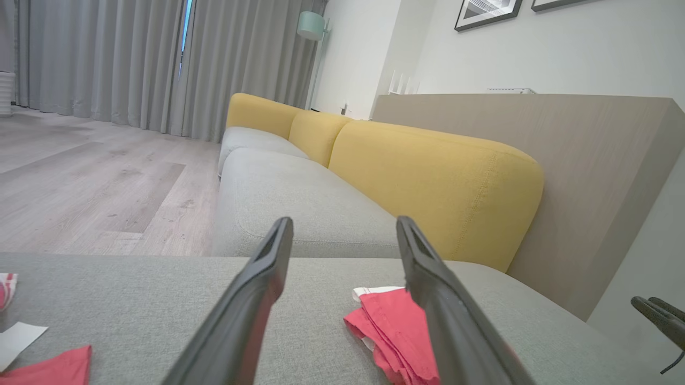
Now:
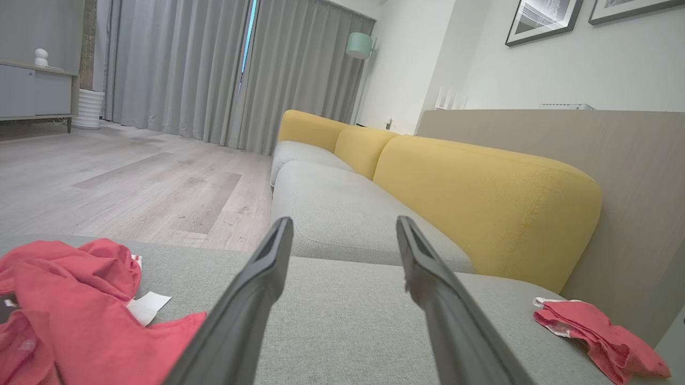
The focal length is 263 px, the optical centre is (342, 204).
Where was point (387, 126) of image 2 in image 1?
[342, 111]
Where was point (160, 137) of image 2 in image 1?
[88, 125]
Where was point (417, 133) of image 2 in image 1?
[372, 119]
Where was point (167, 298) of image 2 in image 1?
[42, 329]
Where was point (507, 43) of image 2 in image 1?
[456, 27]
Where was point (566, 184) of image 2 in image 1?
[511, 166]
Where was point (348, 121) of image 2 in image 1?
[302, 105]
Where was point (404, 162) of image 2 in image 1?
[359, 147]
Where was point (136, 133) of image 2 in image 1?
[59, 121]
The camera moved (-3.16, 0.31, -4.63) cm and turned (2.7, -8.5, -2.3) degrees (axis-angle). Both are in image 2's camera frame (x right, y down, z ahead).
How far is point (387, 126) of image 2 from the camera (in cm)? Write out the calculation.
Match in image 1: (342, 111)
Lens distortion: small
Without the rotation = (342, 111) rotated by (-2.7, 8.5, 2.3) degrees = (384, 125)
Disparity in x = 384 - 387 = -3 px, too small to triangulate
Estimated depth: about 239.9 cm
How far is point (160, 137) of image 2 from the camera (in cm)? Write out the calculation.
Match in image 1: (88, 125)
Lens distortion: too large to triangulate
Estimated depth: about 279.1 cm
